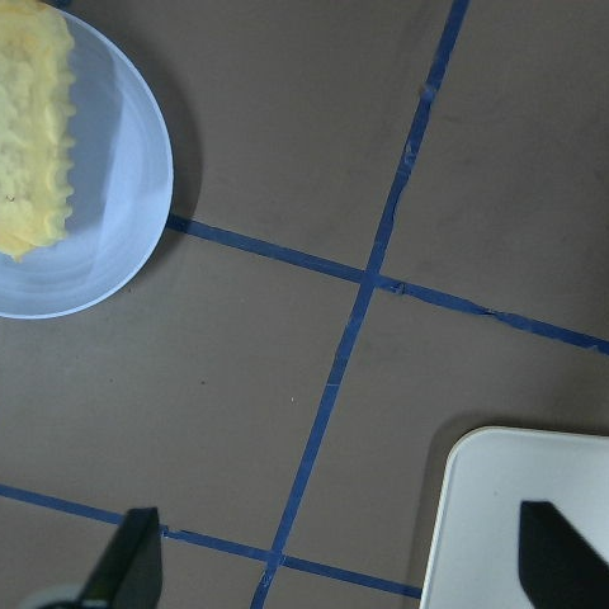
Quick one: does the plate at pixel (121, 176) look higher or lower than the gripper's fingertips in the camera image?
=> In the camera image, the plate at pixel (121, 176) appears higher than the gripper's fingertips.
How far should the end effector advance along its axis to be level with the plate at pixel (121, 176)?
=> It's 0.253 metres.
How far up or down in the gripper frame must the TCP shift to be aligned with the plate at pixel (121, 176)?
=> Offset is 0.117 metres up.
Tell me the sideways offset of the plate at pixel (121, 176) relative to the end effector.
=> Approximately 0.128 metres left.
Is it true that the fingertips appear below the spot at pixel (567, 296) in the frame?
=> Yes.
